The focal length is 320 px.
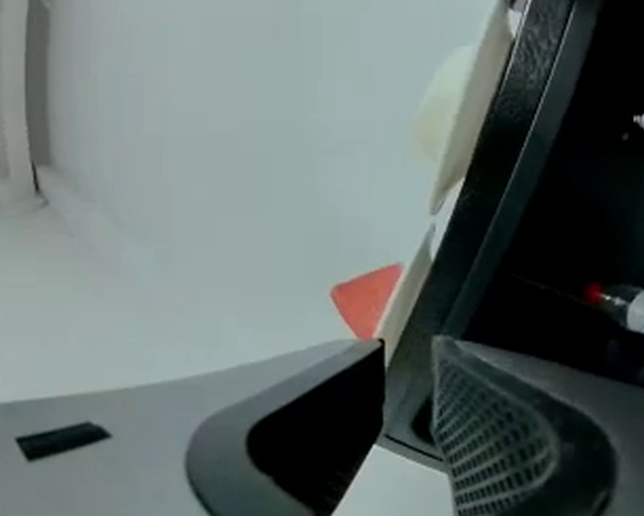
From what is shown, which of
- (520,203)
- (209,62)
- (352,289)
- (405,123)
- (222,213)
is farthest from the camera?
(222,213)

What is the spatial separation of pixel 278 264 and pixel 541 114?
0.666 meters

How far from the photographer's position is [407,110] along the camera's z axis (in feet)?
1.468

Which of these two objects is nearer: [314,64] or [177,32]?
[314,64]

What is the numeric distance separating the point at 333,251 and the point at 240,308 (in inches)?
14.50

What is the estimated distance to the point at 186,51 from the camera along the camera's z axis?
2.094 ft

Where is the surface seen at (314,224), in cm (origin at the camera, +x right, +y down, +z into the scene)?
(-1.5, -6.6, 63.9)

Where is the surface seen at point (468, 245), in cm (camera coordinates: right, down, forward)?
(7.2, -0.4, 14.9)

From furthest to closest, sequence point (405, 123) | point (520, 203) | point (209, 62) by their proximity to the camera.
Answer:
point (209, 62)
point (405, 123)
point (520, 203)

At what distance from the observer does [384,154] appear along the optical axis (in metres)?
0.501

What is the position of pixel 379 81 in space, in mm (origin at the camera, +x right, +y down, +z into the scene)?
(83, -279, 448)

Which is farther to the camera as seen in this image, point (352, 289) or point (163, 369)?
point (163, 369)

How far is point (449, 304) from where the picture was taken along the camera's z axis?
0.553 feet

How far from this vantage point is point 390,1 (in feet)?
1.246

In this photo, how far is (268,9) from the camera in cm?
49.0

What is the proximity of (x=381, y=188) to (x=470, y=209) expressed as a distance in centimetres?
40.3

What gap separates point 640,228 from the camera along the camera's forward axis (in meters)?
0.307

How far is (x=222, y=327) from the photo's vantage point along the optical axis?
0.957 metres

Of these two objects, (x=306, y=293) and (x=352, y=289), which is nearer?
(x=352, y=289)

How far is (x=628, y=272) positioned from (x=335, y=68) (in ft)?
1.891

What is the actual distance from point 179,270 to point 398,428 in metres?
0.877

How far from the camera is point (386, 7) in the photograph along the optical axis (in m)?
0.388
